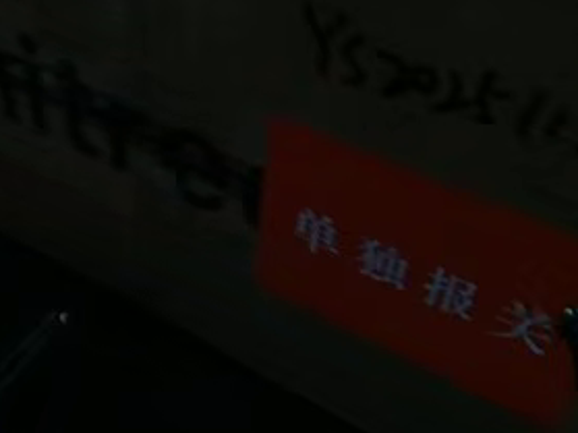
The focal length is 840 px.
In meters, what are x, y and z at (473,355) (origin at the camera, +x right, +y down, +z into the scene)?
(0.038, 0.029, 0.177)

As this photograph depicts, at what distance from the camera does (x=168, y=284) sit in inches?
8.78

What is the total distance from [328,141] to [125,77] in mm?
51

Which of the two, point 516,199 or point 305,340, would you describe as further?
point 305,340

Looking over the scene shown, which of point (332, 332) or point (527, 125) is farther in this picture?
point (332, 332)

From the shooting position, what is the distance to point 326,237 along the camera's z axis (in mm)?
180

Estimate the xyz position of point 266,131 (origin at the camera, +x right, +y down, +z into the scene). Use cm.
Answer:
(-0.5, -1.7, 17.1)

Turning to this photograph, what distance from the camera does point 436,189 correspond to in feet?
0.52

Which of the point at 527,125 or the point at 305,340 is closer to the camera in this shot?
the point at 527,125

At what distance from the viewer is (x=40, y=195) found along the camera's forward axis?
0.760 ft

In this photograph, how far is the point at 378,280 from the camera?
0.18 m

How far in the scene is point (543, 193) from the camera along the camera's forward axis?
0.477 ft

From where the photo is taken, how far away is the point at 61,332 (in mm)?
96

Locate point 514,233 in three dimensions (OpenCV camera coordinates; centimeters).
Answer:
(4.1, 0.3, 15.3)

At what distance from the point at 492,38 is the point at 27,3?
0.11m

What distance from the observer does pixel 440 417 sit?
0.20m

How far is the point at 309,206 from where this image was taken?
17.7 centimetres

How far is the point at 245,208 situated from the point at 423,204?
45mm

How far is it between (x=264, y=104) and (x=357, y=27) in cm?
2.9

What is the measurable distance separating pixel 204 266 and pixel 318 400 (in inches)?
1.82

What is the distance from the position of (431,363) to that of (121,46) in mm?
97
